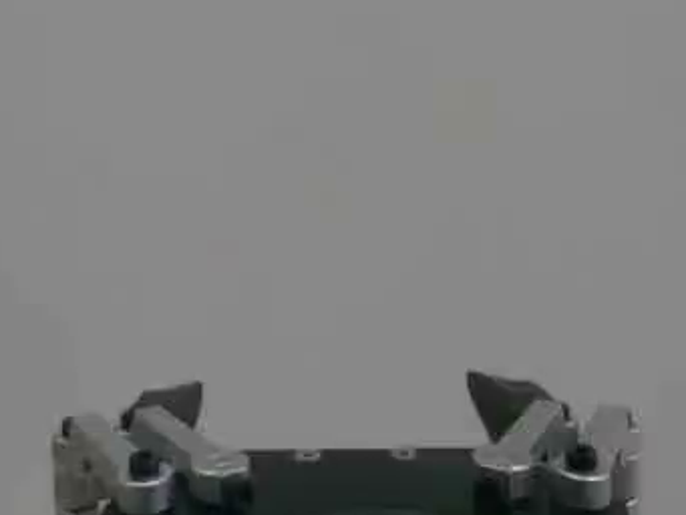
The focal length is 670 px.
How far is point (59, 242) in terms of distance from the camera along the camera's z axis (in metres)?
0.382

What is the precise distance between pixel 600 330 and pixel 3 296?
0.370 meters

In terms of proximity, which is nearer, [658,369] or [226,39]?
[226,39]

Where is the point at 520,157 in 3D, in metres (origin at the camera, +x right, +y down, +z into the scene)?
(0.109, -0.062, 0.417)

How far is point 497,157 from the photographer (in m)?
0.415

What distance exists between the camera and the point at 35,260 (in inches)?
15.00

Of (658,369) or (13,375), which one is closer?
(13,375)

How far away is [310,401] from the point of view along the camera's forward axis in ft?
1.363

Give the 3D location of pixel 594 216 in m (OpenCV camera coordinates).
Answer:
(0.159, -0.026, 0.429)

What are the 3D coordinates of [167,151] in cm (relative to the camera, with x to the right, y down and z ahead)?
(-10.3, -6.2, 38.5)

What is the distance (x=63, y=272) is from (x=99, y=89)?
10.9 cm

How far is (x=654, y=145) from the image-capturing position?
0.430 meters

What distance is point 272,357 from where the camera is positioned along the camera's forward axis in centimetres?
40.8

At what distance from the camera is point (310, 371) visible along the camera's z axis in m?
0.413

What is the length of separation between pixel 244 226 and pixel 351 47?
0.407 ft

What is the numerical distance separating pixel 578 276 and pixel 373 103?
171 millimetres

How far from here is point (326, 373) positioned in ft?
1.361

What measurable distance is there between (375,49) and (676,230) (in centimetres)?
22.7

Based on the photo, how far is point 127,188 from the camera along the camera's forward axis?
38.4 centimetres

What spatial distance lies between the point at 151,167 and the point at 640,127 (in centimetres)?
30.5
